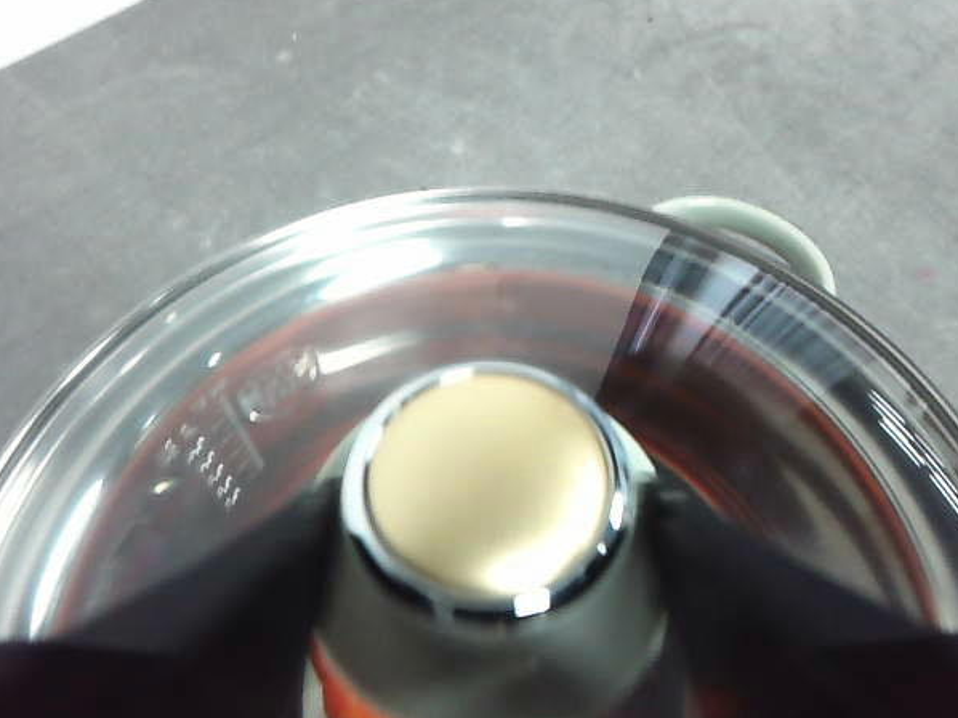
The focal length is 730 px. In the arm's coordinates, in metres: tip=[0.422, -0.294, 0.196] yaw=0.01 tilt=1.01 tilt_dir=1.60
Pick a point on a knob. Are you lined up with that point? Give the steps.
Knob: pixel (487, 488)
Where the gripper would land if lowered vertically: (491, 498)
Error right in the picture ≈ 0.000 m
Error up in the picture ≈ -0.005 m
Picture right, in the arm's axes = (cos(yaw), sin(yaw)) = (cos(0.01), sin(0.01)) = (1.000, 0.010)
Picture up, in the arm's axes = (-sin(yaw), cos(yaw)) = (-0.010, 1.000)
Move = error right × picture right + error up × picture up = 0.000 × (1.000, 0.010) + (-0.005) × (-0.010, 1.000) = (0.000, -0.005) m
Target = tip + move = (0.422, -0.294) + (0.000, -0.005) = (0.422, -0.299) m
Length of the move = √(0.000² + (-0.005)²) = 0.005 m
Lined up (within 0.02 m)? 0.005 < 0.02, so yes
